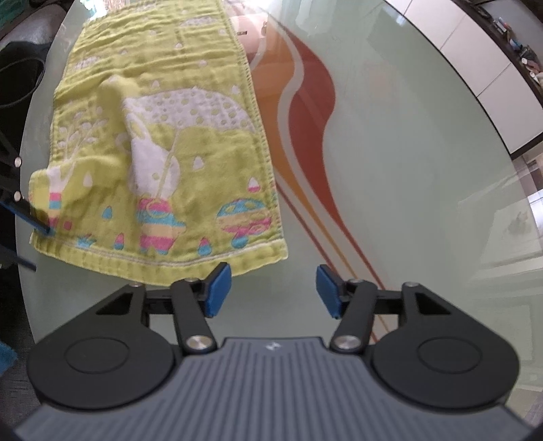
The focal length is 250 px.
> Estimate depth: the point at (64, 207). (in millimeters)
around 167 millimeters
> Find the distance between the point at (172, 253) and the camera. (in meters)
around 0.178 meters
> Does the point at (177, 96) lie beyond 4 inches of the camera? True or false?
true
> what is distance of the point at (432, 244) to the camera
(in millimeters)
around 231 millimeters
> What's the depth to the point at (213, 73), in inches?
around 8.8 inches
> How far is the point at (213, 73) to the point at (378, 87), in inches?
around 8.4 inches
